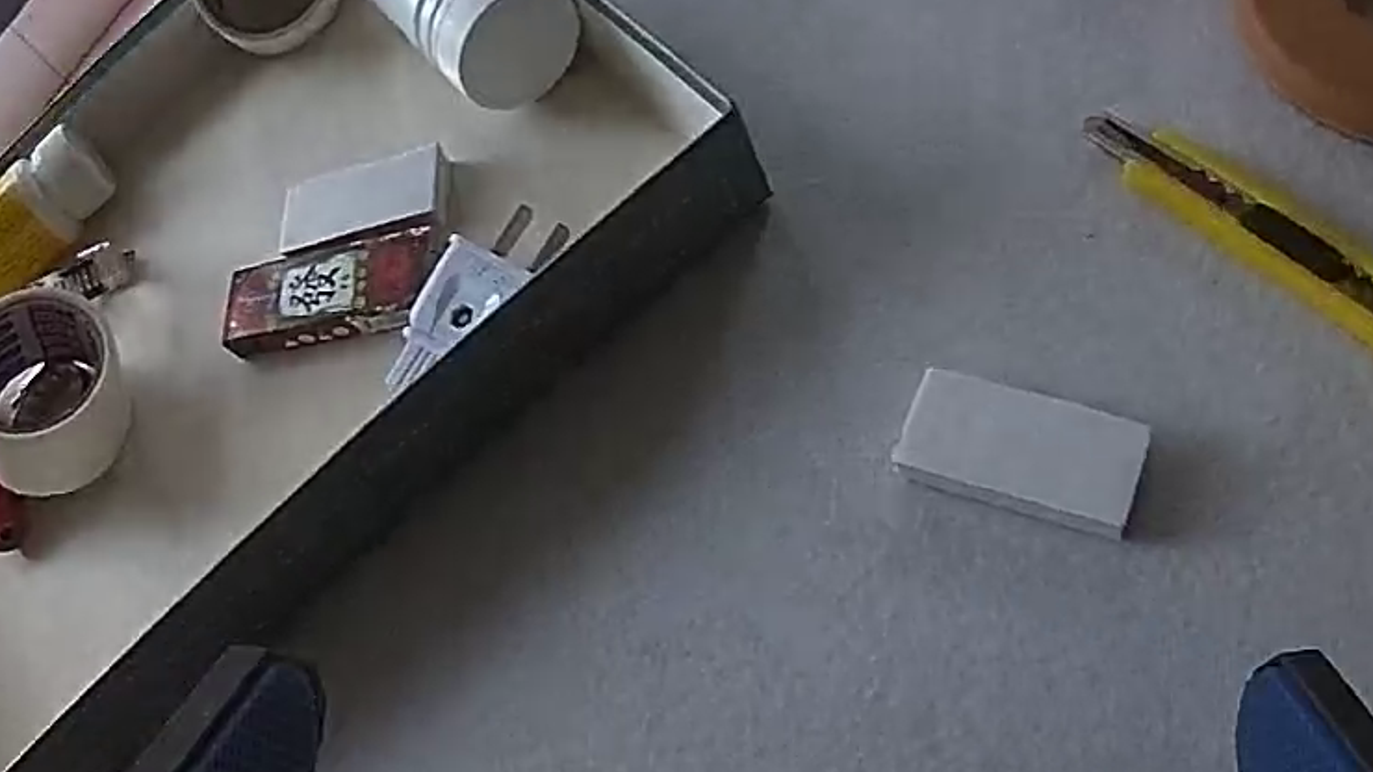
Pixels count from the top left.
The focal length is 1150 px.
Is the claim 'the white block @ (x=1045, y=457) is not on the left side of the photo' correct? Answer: yes
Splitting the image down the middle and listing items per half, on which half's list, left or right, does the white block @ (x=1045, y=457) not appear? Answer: left
